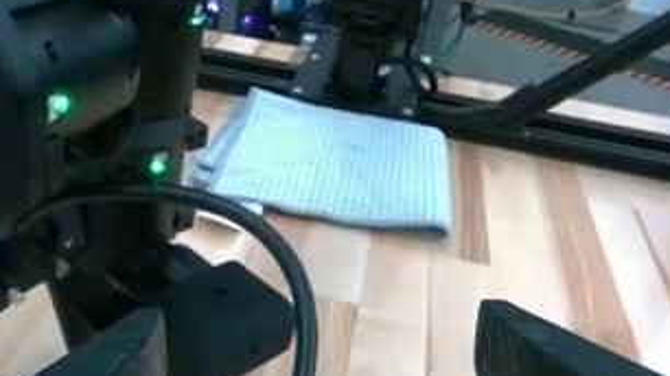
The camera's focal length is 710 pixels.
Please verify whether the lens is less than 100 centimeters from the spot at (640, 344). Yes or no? yes
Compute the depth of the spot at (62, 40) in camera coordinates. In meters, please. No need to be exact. 0.19 meters
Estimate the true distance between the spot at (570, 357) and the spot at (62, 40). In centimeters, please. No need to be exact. 15 centimeters
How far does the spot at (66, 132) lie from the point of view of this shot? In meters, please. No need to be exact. 0.19 meters
